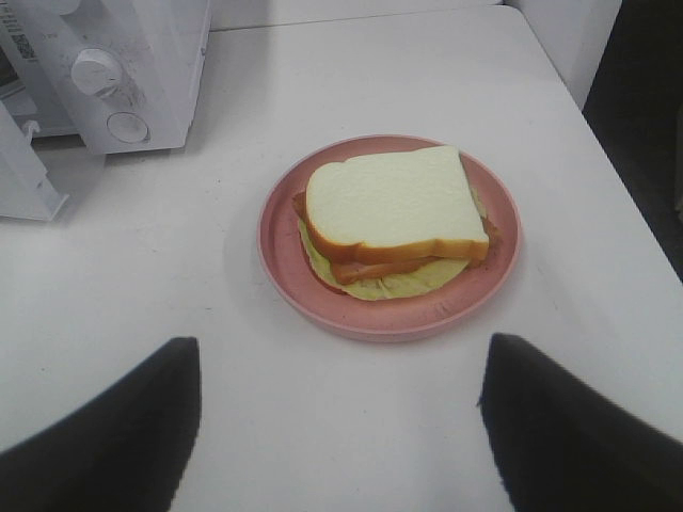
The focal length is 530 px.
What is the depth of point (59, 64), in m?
0.445
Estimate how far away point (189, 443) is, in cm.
11.2
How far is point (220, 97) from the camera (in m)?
0.601
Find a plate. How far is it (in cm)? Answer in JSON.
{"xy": [411, 319], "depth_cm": 39.1}
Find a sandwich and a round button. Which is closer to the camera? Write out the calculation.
Sandwich: at (392, 223), depth ≈ 39.6 cm
Round button: at (126, 127), depth ≈ 49.6 cm
Comparison: 39.6 < 49.6
Closer: sandwich
